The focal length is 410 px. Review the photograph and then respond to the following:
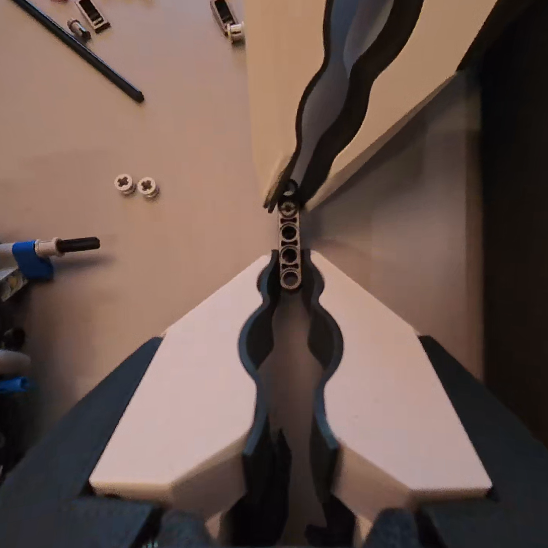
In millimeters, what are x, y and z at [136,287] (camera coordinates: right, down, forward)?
(-53, 6, 160)

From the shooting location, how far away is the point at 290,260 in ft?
0.460

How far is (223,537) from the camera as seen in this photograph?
130 mm

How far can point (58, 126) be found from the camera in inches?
7.33

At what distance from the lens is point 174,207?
0.169 m

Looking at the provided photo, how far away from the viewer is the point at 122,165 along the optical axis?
0.177 metres

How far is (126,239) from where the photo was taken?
0.167 m

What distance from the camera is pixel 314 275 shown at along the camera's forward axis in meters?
0.121

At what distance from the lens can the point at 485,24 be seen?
11.0cm

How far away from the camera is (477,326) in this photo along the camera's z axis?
14.3 cm
